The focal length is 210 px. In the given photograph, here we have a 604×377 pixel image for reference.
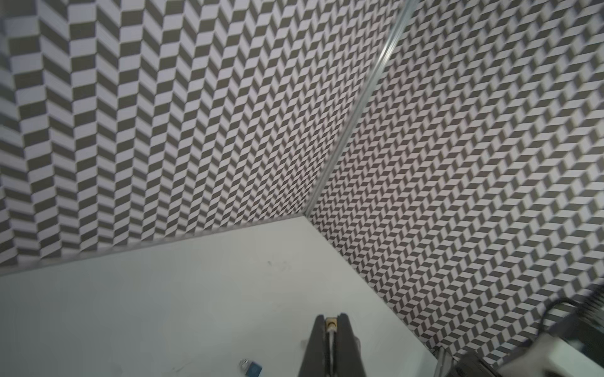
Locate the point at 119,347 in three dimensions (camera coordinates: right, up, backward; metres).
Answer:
(-0.352, -0.221, -0.356)

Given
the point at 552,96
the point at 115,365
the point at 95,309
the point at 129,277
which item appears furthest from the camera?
the point at 552,96

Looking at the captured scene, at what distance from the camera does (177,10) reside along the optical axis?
0.345 meters

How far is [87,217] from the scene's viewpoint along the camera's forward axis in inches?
16.66

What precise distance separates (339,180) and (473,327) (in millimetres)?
665

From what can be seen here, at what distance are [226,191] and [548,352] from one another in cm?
67.3

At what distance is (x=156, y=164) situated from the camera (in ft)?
1.492

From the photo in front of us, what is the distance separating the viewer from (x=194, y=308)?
0.456 m

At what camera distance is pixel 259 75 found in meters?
0.494

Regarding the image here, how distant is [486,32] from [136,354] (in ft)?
3.440

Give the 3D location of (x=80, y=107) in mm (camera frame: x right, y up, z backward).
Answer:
(-388, 147, -334)

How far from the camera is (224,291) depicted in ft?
1.688

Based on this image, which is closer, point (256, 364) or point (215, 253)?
point (256, 364)

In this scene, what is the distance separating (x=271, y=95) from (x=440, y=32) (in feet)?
1.780

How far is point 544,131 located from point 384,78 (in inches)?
18.55

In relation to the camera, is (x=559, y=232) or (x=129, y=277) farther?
(x=559, y=232)

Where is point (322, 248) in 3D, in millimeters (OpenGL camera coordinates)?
(-12, -155, -835)

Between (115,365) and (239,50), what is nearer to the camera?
(115,365)

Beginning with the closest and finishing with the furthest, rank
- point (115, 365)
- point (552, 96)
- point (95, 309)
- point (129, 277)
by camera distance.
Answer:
point (115, 365) → point (95, 309) → point (129, 277) → point (552, 96)

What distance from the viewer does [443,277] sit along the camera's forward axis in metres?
0.725

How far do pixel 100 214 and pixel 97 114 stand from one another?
19.9cm

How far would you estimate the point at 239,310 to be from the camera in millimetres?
498

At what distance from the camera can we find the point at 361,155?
2.736 ft
